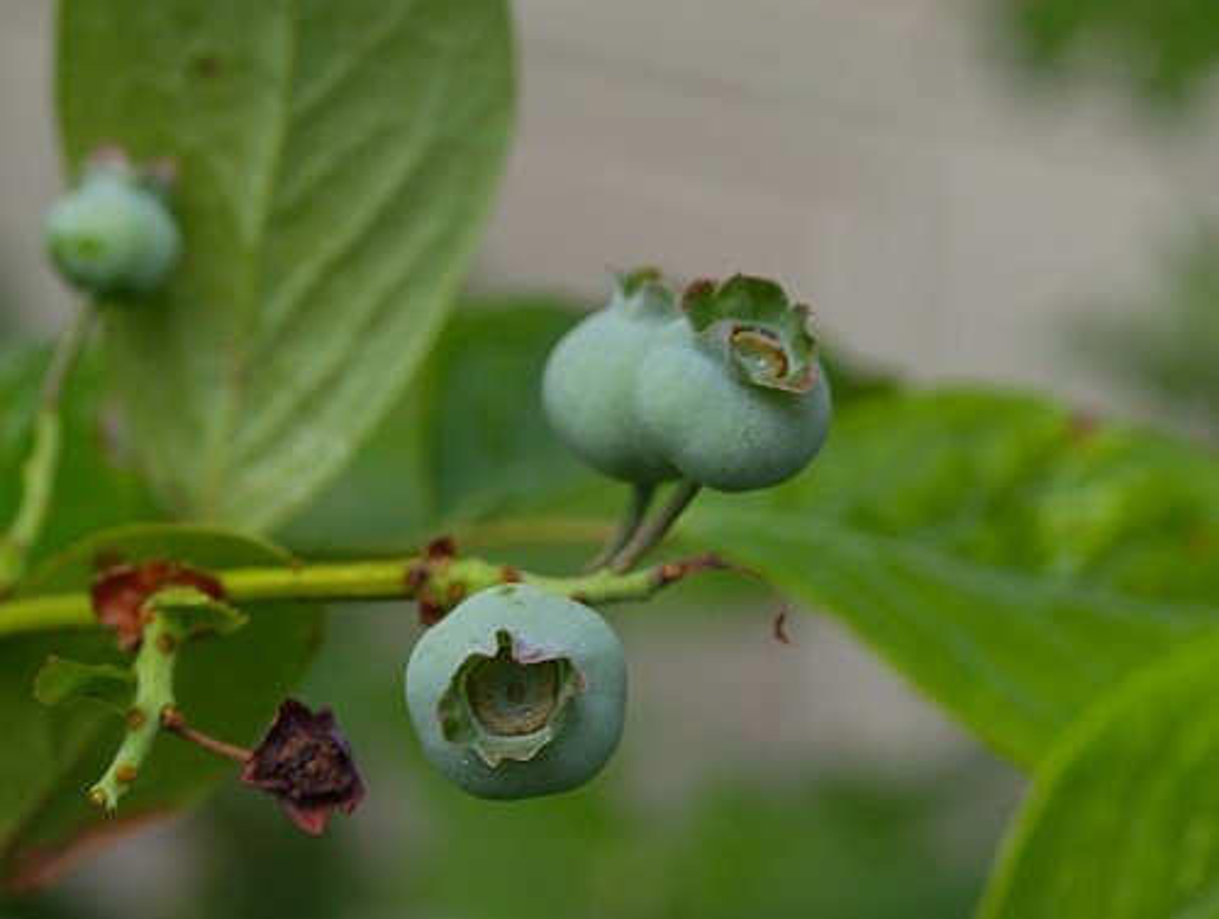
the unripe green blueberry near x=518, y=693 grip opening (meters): 0.011
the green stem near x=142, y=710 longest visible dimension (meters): 0.011
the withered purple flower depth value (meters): 0.122
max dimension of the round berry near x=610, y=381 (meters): 0.012
